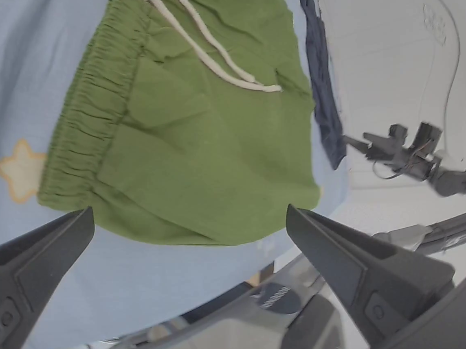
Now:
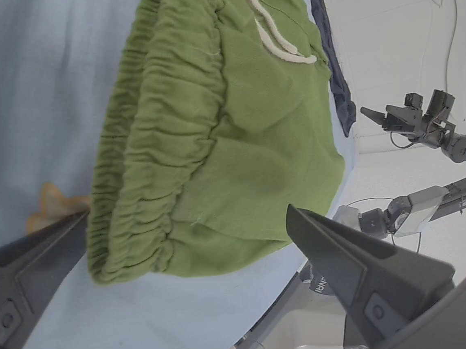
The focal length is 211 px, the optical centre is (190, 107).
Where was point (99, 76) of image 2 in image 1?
[68, 80]
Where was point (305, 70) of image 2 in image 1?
[263, 97]
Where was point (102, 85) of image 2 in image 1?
[69, 86]
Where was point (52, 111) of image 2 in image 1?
[36, 96]
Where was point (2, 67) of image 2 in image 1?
[13, 68]
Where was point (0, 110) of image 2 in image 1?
[8, 90]
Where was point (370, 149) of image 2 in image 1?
[363, 185]
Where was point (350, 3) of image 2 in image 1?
[353, 39]
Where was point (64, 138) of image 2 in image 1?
[40, 112]
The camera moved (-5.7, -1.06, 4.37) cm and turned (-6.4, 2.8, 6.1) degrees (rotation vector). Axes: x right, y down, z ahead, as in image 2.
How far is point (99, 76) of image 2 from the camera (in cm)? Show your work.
In image 1: (68, 80)
Lens distortion: too large to triangulate
Estimated depth ≈ 8.7 cm
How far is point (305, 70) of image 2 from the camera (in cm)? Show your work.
In image 1: (263, 97)
Lens distortion: too large to triangulate
Estimated depth ≈ 23.0 cm
